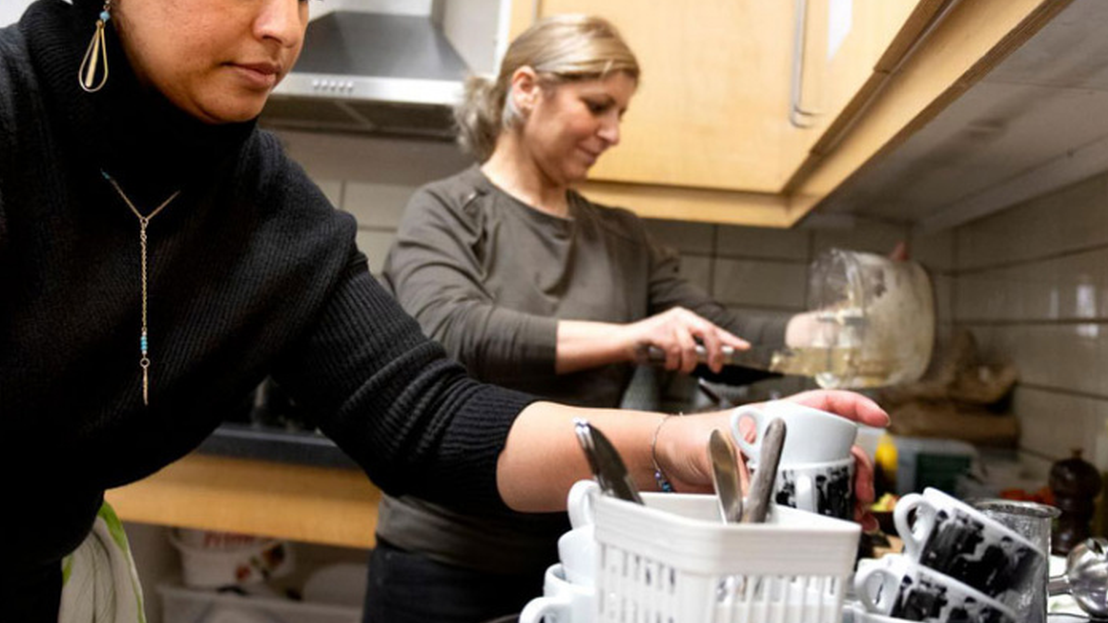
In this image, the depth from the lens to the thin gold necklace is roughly 44 in.
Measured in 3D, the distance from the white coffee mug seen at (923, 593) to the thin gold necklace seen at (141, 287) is 25 in.
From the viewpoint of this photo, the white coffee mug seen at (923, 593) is 32 in away.
